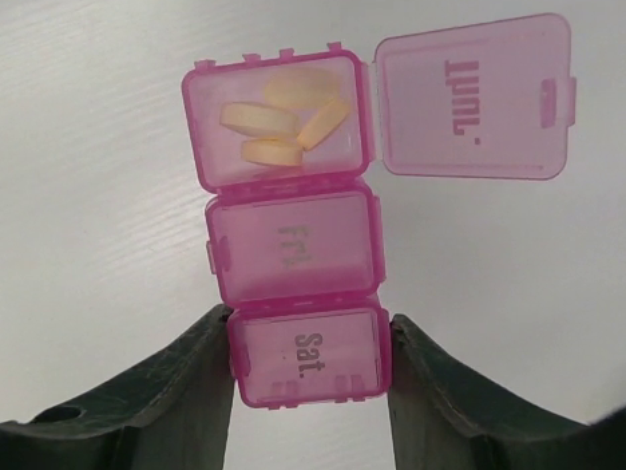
Between the spot at (508, 320) and the spot at (274, 105), what's closest to the camera?
the spot at (274, 105)
how far away is the spot at (220, 364) from the camera in this shot
I need it in millimeters.
~119 mm
depth from camera for the spot at (614, 395)
I need it in millimeters.
~285 mm
Could you estimate how far the spot at (182, 185) is from the camera (millimeters)?
~265 mm
What's the depth to the spot at (583, 64) (millimeters)?
~262 mm
Estimate the distance between the camera and the spot at (157, 78). I need it in millimeters.
~258 mm
Now find how far the spot at (583, 64) is from the spot at (508, 320). I need it in millimeters.
~135 mm
